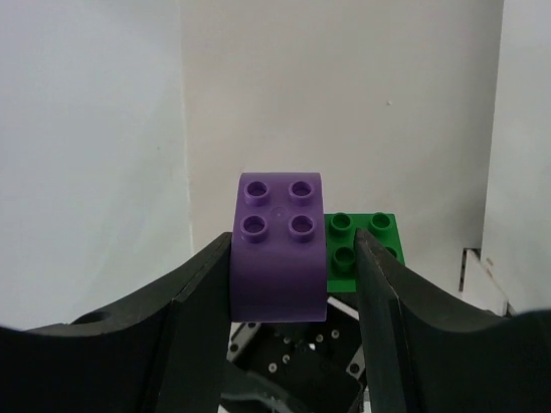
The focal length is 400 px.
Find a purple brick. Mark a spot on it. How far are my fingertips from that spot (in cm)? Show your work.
Where the fingertips would meet: pixel (297, 237), depth ≈ 14.9 cm
Purple brick: pixel (280, 263), depth ≈ 12.9 cm
Ahead = object depth − fingertip depth = 12.9 − 14.9 = -2.0 cm
Right of the fingertips ≈ -0.5 cm
Down from the fingertips ≈ 0.6 cm
Distance = √(ahead² + right² + down²) = √((-2.0)² + (-0.5)² + 0.6²) = 2.1 cm
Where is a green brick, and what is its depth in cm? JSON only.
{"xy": [342, 262], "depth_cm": 14.8}
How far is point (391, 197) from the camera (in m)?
0.756
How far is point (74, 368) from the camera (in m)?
0.049
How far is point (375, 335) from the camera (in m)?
0.097
